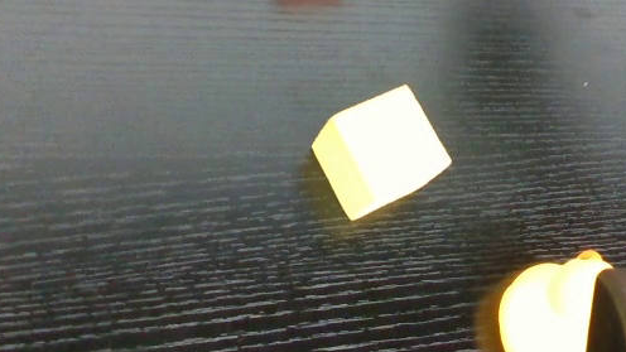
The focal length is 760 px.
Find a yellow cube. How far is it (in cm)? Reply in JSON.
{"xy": [379, 152], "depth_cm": 29.5}
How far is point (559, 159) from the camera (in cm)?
36.0
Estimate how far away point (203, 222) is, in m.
0.30
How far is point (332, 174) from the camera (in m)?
0.32
